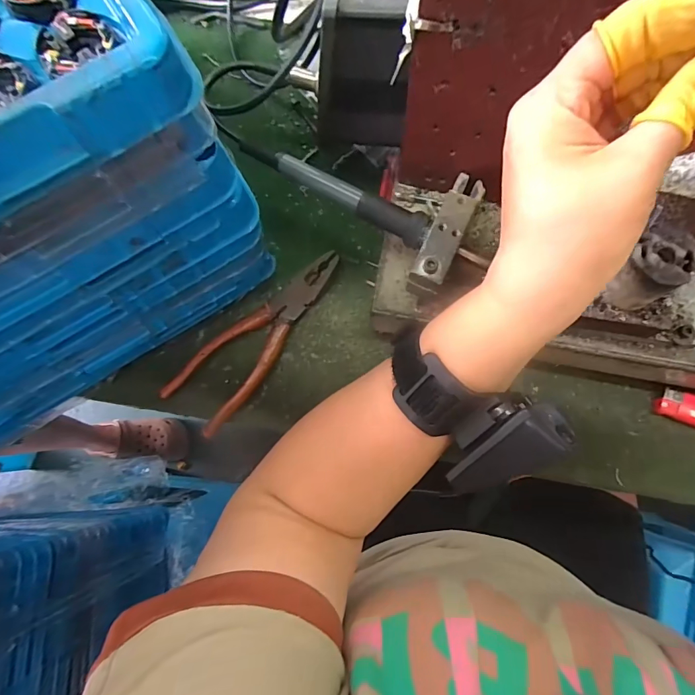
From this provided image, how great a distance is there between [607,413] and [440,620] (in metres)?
0.20

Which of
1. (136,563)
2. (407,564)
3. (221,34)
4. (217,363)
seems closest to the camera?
(407,564)

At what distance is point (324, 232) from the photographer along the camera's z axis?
36.5cm

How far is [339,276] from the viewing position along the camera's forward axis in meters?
0.35

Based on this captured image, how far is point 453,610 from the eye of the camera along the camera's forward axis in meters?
0.22

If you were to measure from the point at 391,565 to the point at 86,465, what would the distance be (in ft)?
2.35

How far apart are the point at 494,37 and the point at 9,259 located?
255 mm

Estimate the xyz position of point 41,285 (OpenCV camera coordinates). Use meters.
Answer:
(-0.149, -0.029, 0.216)

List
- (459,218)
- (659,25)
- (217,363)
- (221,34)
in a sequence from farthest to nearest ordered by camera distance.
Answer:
(221,34) → (217,363) → (459,218) → (659,25)

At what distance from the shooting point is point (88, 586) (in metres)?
0.40

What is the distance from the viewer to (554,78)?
0.524ft

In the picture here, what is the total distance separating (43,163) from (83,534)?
0.37m

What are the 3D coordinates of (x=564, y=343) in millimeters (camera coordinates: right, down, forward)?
(150, -2, 279)

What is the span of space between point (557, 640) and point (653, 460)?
159mm

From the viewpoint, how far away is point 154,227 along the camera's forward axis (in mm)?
228

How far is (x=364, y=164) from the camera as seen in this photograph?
1.230 ft

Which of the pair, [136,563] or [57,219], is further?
[136,563]

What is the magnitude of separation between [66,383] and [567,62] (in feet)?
1.12

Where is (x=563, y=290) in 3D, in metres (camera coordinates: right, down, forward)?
(0.089, -0.023, 0.168)

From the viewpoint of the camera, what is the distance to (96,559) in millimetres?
420

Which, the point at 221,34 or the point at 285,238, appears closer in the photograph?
the point at 285,238

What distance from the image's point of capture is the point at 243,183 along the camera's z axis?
26.6 centimetres
